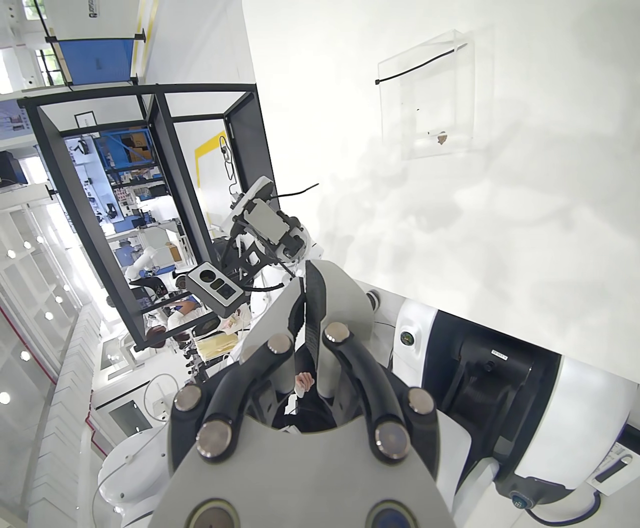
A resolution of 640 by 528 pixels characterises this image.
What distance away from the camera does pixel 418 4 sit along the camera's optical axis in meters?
0.249

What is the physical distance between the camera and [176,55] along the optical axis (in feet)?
7.047

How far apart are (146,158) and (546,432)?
14.348ft

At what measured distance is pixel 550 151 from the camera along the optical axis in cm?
21.3

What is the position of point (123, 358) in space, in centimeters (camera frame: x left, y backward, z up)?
(316.4, -391.4, -163.9)

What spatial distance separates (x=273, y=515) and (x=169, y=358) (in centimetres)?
484.9

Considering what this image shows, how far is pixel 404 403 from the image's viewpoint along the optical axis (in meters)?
0.070

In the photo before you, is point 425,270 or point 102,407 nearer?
point 425,270

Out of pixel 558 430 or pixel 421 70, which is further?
pixel 558 430

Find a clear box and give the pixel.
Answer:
[441,100]

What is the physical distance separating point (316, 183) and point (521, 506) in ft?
3.202

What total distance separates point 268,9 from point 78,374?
16.519ft

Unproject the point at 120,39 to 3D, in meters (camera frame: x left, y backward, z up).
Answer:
(2.230, -2.497, 2.561)

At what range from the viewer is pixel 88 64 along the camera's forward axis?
2614mm

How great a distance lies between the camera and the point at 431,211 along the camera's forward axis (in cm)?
33.4

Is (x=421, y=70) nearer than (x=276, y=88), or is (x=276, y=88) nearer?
(x=421, y=70)

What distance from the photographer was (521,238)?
0.260m

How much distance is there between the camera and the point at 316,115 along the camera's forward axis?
43.1 centimetres
